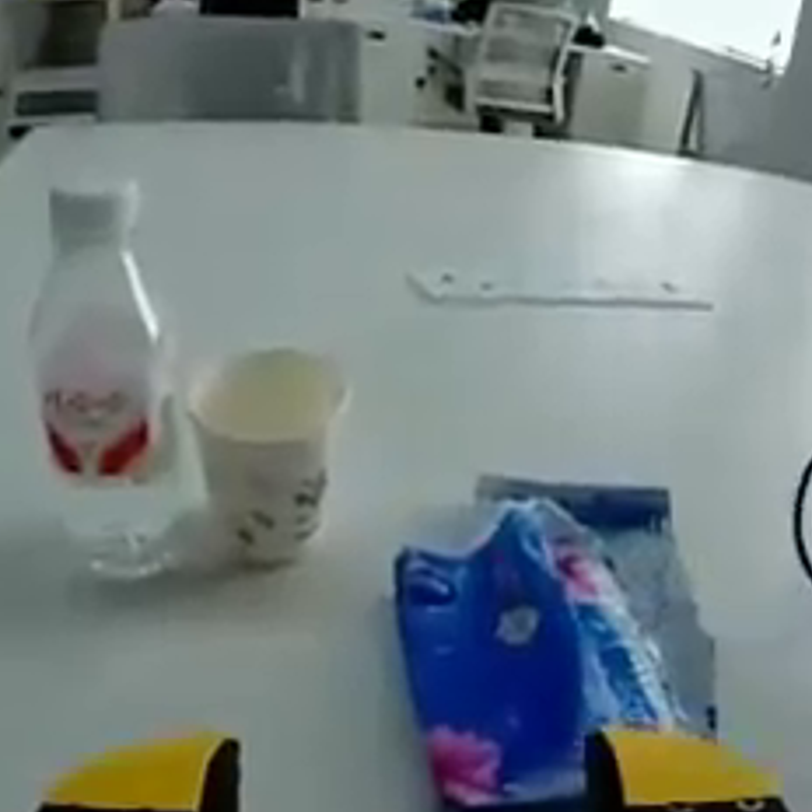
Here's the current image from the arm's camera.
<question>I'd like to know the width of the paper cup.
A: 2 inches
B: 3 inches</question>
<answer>A: 2 inches</answer>
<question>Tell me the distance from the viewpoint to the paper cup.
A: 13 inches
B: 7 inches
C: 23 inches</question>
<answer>A: 13 inches</answer>
